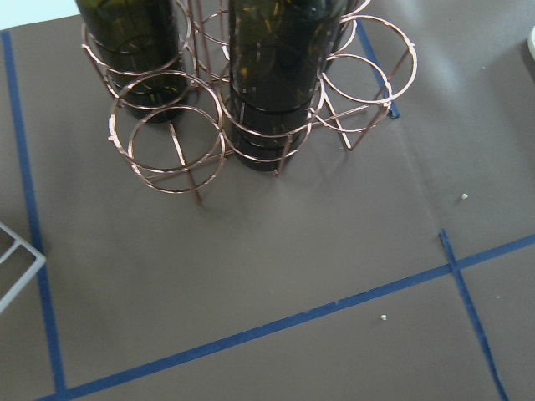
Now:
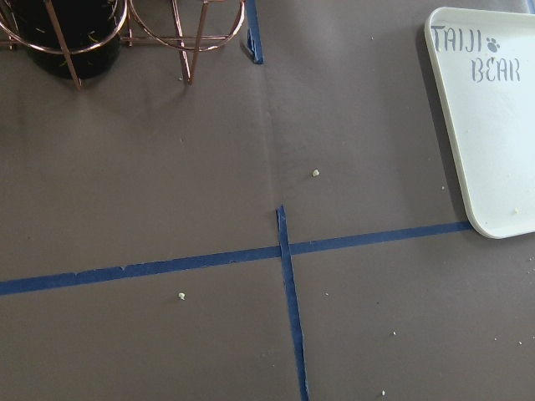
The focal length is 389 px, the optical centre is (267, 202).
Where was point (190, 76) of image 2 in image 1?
[348, 144]
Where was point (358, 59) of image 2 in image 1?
[476, 90]
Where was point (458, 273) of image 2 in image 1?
out of view
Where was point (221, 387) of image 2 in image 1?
[431, 384]
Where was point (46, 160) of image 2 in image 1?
[266, 233]
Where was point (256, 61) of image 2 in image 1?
[394, 117]
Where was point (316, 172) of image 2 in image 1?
[465, 195]
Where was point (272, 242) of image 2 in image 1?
[442, 262]
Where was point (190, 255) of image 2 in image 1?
[382, 284]
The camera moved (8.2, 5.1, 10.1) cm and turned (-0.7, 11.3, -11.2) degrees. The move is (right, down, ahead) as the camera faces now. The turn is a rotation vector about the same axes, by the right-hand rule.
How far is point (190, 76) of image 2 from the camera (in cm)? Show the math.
In image 1: (348, 144)
Lens distortion: small
With the camera's turn undone = (348, 144) rotated by (0.7, -11.3, 11.2) degrees = (281, 150)
Shift in x = 281 − 190 = 91 px
Pixels from centre = 281 − 267 = 14 px
Depth = (focal length × move right − pixels from centre × move ahead) / shift = (389 × 8.2 − 14 × 10.1) / 91 = (3189.8 − 141.4) / 91 = 3048.4 / 91 = 33.5 cm
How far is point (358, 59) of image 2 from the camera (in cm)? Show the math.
In image 1: (476, 90)
Lens distortion: small
With the camera's turn undone = (476, 90) rotated by (0.7, -11.3, 11.2) degrees = (403, 127)
Shift in y = 127 − 59 = 68 px
Pixels from centre = 127 − 202 = -75 px
Depth = (focal length × move down − pixels from centre × move ahead) / shift = (389 × 5.1 − (-75) × 10.1) / 68 = (1983.9 − (-757.5)) / 68 = 2741.4 / 68 = 40.3 cm
